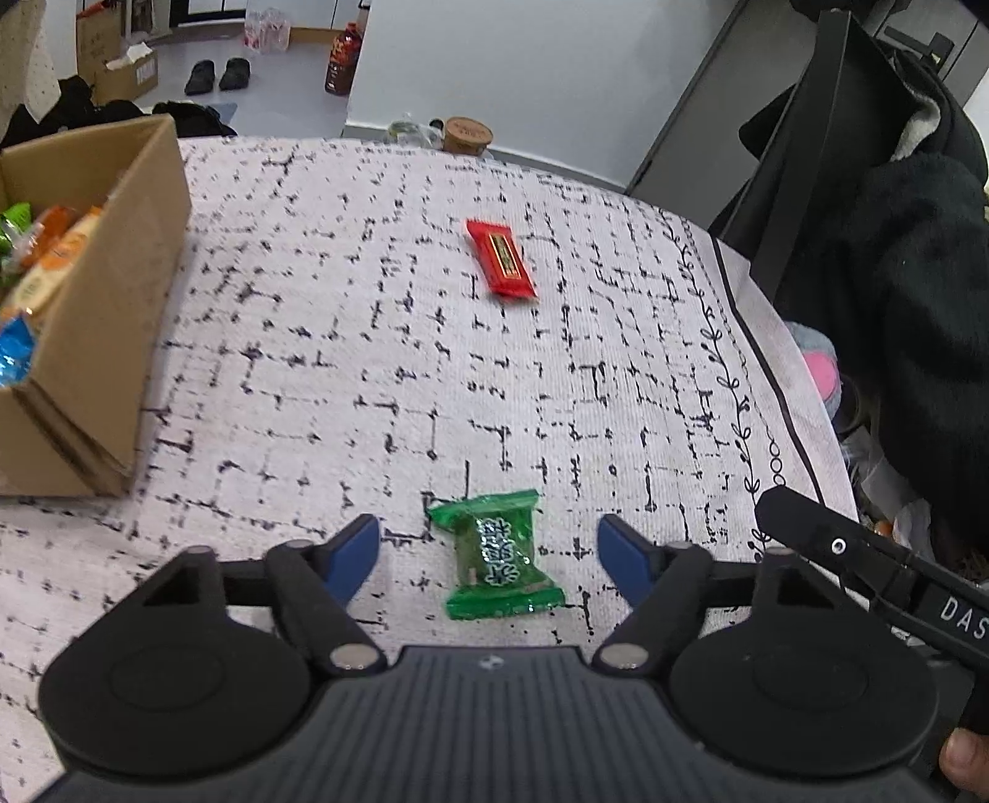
Compared to 50 millimeters, is the red snack bar wider? Answer yes or no. no
What's the depth of the red snack bar in this frame in mm? 287
